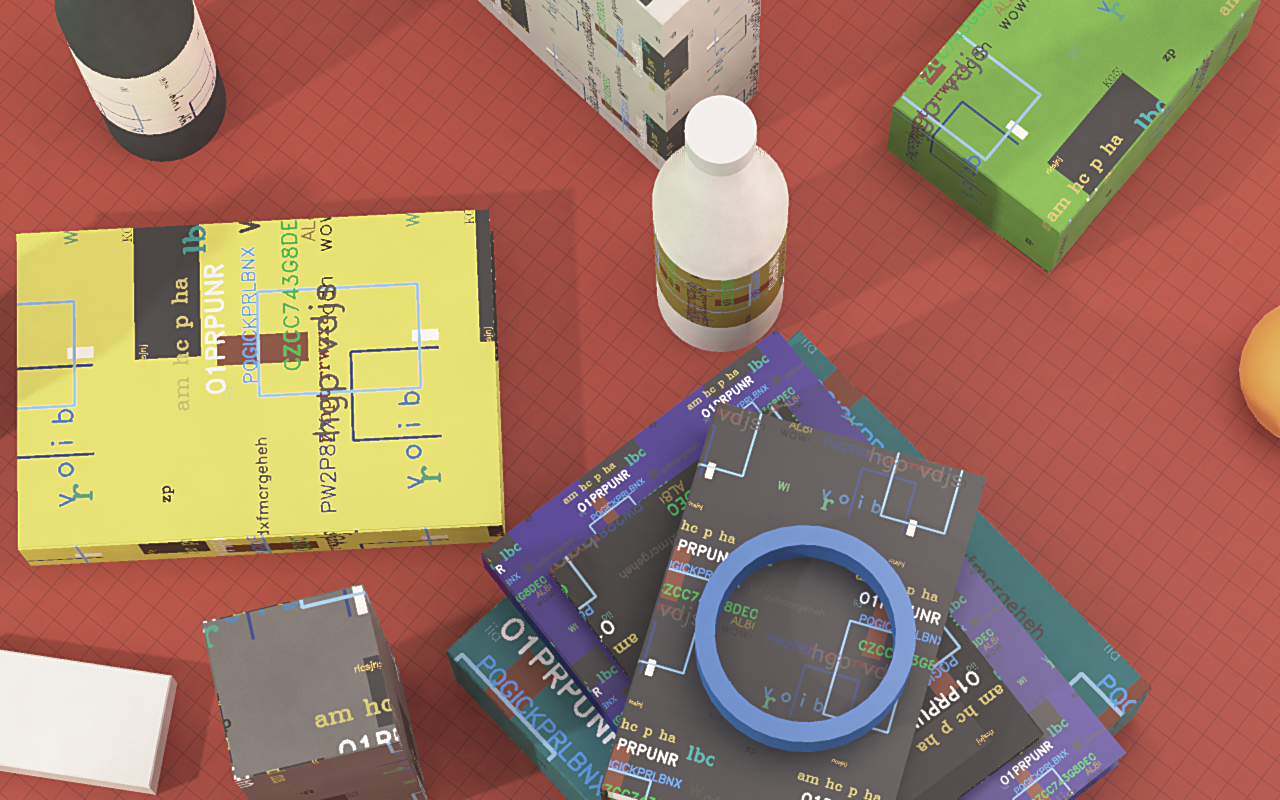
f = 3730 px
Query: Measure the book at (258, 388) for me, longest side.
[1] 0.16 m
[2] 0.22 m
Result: [2] 0.22 m
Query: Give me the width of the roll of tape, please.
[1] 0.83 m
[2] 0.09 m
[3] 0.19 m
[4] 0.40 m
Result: [2] 0.09 m
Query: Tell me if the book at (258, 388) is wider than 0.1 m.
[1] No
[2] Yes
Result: [2] Yes
